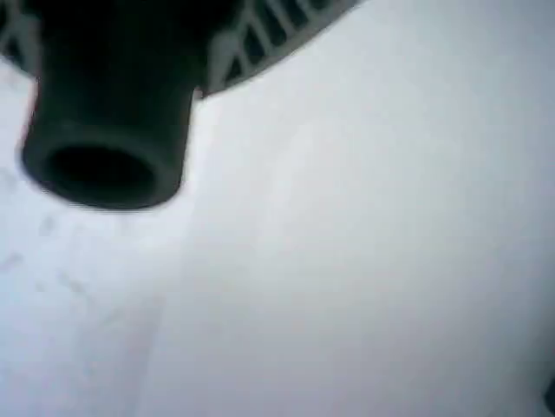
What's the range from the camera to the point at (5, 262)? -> 19 cm
